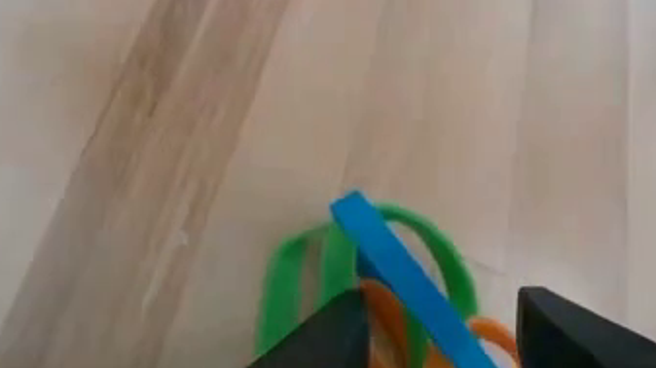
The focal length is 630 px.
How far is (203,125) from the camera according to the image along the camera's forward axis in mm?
118

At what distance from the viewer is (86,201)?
10.3 centimetres

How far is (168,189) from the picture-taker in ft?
0.363

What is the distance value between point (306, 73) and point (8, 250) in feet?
0.217

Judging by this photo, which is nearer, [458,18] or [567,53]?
[458,18]

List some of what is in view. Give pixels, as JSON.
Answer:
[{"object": "bands", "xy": [396, 254]}]

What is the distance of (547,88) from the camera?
178 mm

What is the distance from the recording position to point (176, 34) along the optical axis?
0.397ft

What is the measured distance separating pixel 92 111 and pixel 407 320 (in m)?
0.063

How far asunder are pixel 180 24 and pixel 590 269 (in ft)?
0.390

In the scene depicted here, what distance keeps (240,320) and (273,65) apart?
5.2cm

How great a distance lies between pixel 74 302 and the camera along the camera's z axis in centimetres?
9.7

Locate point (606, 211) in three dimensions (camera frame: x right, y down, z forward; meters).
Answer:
(0.080, 0.008, 0.175)

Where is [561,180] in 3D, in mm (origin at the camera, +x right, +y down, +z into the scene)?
(64, -1, 168)

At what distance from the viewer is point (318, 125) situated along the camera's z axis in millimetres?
131

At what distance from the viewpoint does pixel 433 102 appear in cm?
15.1

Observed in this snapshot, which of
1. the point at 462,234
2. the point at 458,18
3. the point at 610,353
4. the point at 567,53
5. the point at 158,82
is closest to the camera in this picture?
the point at 610,353

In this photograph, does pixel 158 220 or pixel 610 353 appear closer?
pixel 610 353
